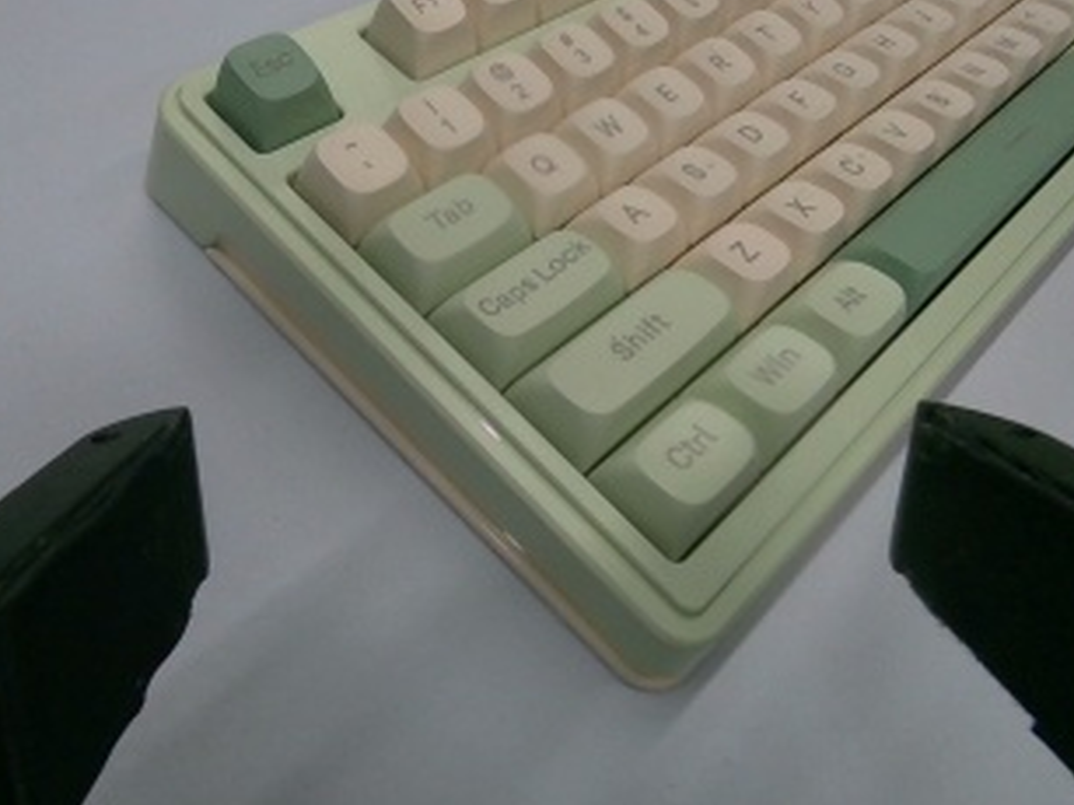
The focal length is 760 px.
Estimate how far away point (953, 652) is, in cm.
12.9
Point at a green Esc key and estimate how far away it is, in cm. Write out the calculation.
Pixel: (271, 99)
Edges: (242, 44), (290, 141)
Size in pixels = sqrt((290 - 242)**2 + (141 - 44)**2) = 108 px
Real size ~ 2.0 cm
Distance from the camera = focal length * real size / size in pixels = 760 * 2.0 / 108 = 14.1 cm
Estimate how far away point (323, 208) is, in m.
0.135
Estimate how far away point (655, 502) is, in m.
0.111
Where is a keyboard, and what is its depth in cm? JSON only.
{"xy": [634, 215], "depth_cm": 13.9}
